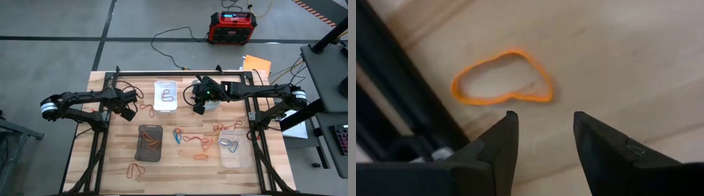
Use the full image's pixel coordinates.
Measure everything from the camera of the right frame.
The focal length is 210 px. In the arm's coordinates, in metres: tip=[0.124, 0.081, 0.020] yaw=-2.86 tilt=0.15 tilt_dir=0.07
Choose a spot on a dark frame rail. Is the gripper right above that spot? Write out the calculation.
Dark frame rail: at (380, 76)
Where the gripper would land: (550, 95)
Error right in the picture ≈ -0.111 m
Error up in the picture ≈ 0.015 m
Picture right, in the arm's axes = (cos(yaw), sin(yaw)) = (cos(-2.86), sin(-2.86)) = (-0.961, -0.278)
Picture up, in the arm's axes = (-sin(yaw), cos(yaw)) = (0.278, -0.961)
Move = error right × picture right + error up × picture up = -0.111 × (-0.961, -0.278) + 0.015 × (0.278, -0.961) = (0.111, 0.016) m
Goal = tip + move = (0.124, 0.081) + (0.111, 0.016) = (0.235, 0.097) m
Distance to move = √(0.111² + 0.016²) = 0.112 m
Lined up (within 0.02 m)? 0.112 ≥ 0.02, so no
